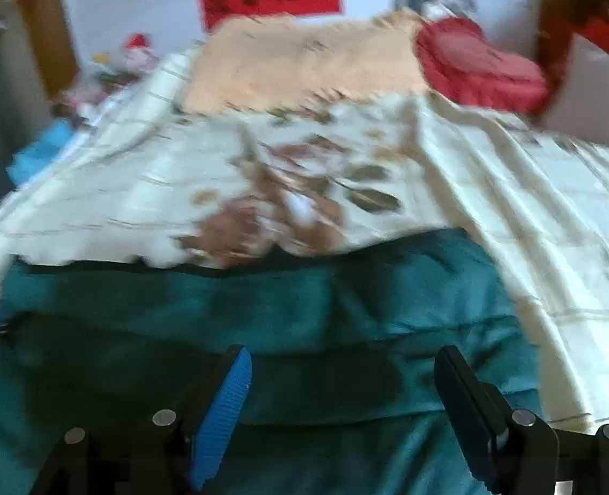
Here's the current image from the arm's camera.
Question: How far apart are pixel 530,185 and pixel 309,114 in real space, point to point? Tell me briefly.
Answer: Straight-line distance, pixel 530,185 to pixel 309,114: 51.8 centimeters.

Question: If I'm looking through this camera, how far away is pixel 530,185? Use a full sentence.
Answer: Pixel 530,185 has a depth from the camera of 32.8 centimeters.

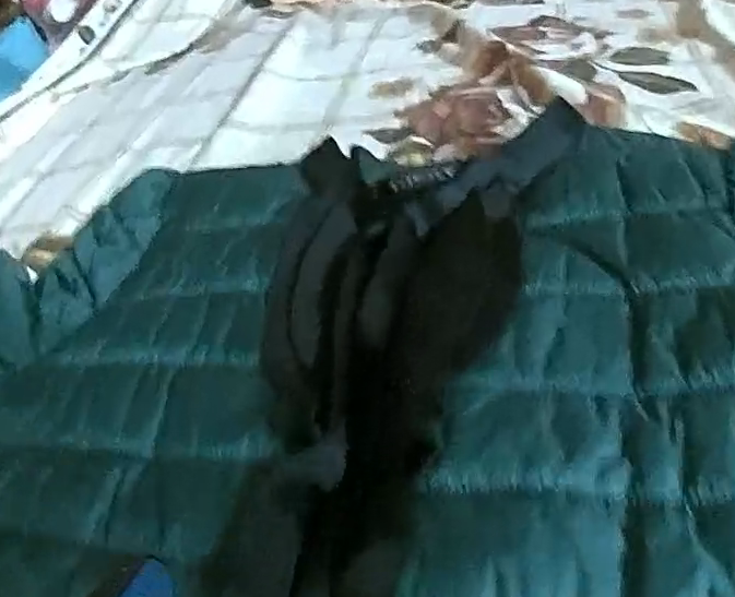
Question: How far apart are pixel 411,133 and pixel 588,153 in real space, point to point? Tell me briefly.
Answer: Straight-line distance, pixel 411,133 to pixel 588,153: 16.0 centimeters.

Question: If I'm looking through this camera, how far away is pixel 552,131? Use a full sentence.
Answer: Pixel 552,131 has a depth from the camera of 36.0 centimeters.

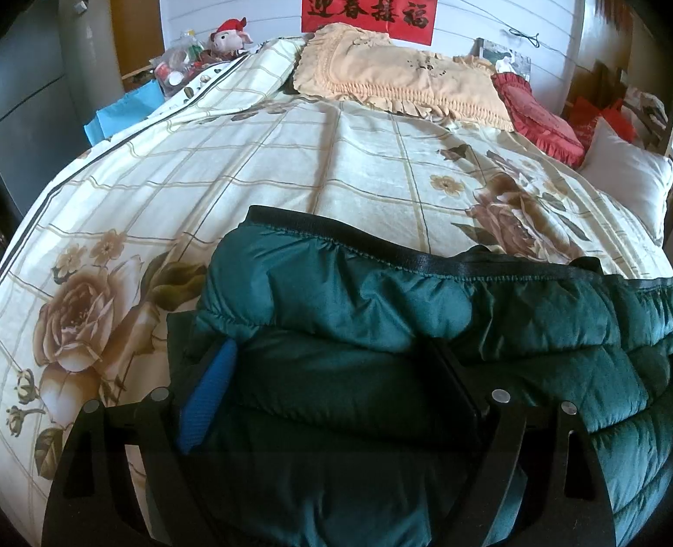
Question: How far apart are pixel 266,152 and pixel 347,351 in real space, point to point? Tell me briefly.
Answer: Straight-line distance, pixel 266,152 to pixel 347,351: 30.2 centimeters.

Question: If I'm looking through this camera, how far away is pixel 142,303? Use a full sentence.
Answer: Pixel 142,303 has a depth from the camera of 17.6 centimeters.

